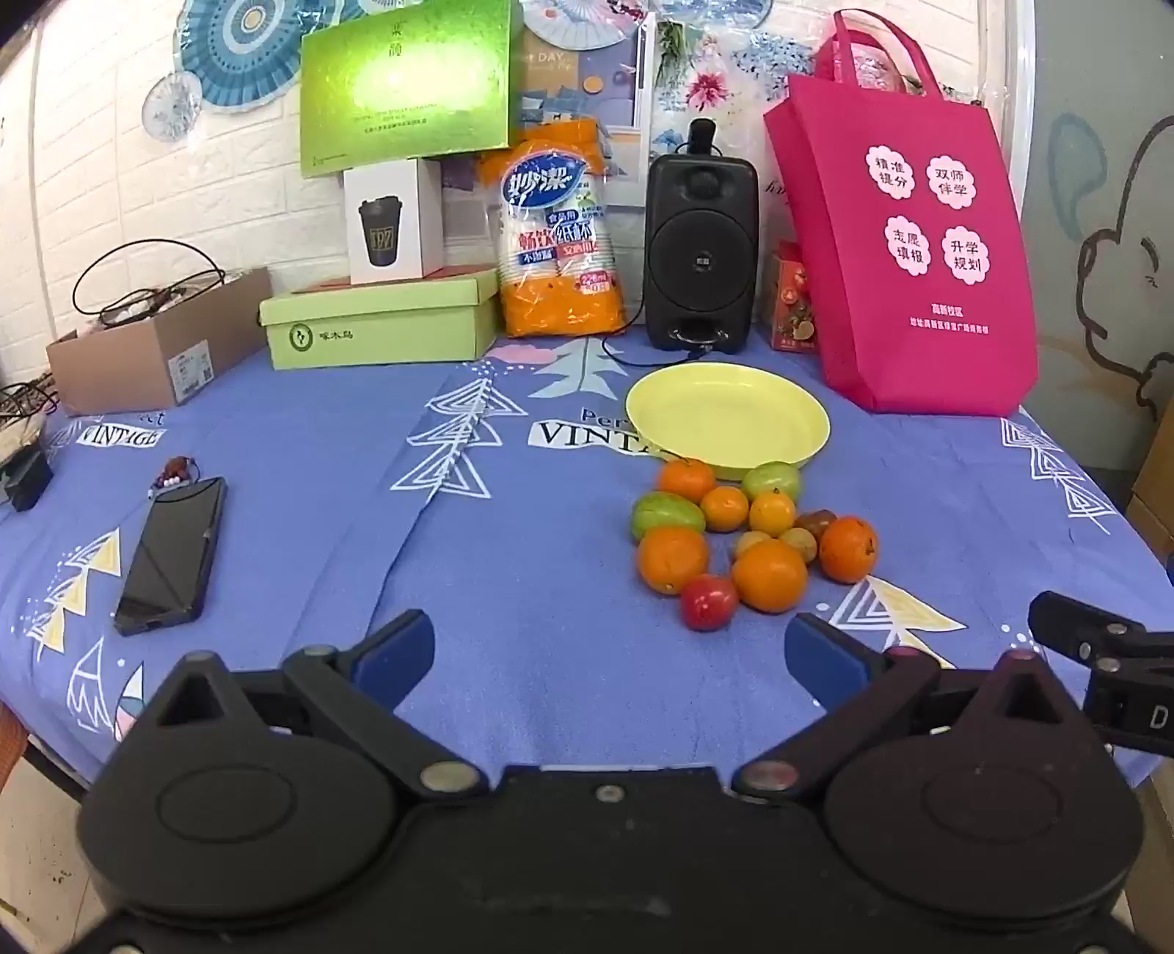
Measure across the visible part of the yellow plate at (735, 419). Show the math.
Physical size ≈ 18.2 cm
Edge pixels: (632, 387), (818, 449)
Size in pixels = √((818 − 632)² + (449 − 387)²) = 196 px
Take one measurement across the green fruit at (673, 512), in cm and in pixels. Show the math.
Physical size ≈ 4.6 cm
Edge pixels: (631, 518), (700, 509)
Size in pixels = √((700 − 631)² + (518 − 509)²) = 70 px
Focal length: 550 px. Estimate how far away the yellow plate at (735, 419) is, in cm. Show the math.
Depth = focal length × physical size / size in pixels = 550 × 18.2 / 196 = 51.1 cm
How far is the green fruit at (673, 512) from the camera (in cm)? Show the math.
Depth = focal length × physical size / size in pixels = 550 × 4.6 / 70 = 36.1 cm
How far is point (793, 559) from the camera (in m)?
0.31
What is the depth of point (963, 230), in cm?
51.5
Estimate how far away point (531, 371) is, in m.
0.58
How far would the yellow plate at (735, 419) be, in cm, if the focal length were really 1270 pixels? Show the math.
Depth = focal length × physical size / size in pixels = 1270 × 18.2 / 196 = 117.9 cm
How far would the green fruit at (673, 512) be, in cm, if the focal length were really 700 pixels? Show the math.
Depth = focal length × physical size / size in pixels = 700 × 4.6 / 70 = 46.0 cm
